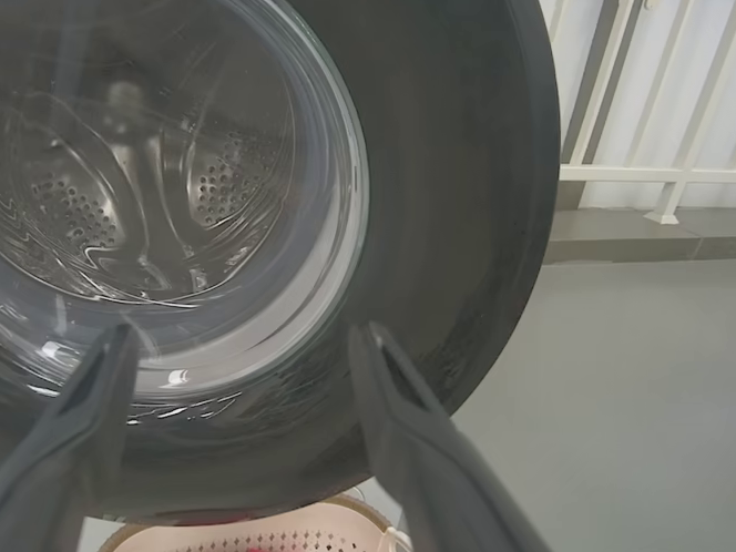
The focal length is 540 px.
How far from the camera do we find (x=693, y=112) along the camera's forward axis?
170.1 cm

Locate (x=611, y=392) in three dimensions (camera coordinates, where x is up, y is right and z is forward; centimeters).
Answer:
(-23.8, 47.9, 120.6)

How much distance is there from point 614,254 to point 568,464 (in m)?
1.027

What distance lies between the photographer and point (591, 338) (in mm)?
1413

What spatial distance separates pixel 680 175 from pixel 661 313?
413 mm

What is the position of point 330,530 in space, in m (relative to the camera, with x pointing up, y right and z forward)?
(-0.260, -0.037, 0.548)

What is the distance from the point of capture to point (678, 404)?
4.024 feet

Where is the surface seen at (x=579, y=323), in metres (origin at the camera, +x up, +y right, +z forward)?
(-0.118, 0.507, 1.466)

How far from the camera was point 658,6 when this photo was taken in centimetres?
152.7

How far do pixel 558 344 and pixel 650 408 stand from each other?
0.224 metres

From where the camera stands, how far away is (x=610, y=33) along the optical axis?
1.550m

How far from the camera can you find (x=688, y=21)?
5.178 feet

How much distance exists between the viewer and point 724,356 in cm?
148.6

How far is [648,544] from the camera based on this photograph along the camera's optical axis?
84.2cm

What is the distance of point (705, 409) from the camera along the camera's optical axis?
1238mm
